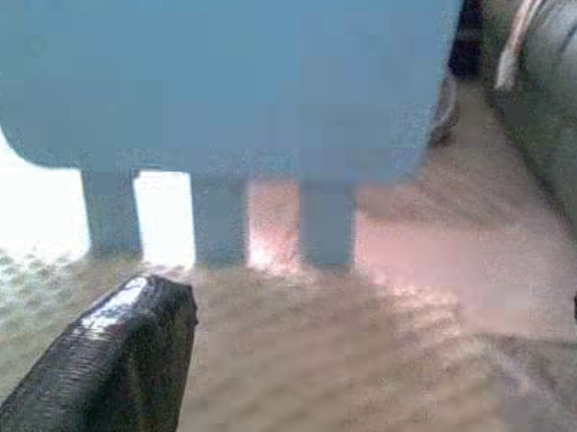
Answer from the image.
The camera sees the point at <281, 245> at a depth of 0.50 metres.
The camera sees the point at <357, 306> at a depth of 0.42 metres.
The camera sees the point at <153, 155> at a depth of 0.48 metres.
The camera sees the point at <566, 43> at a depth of 1.05 metres.
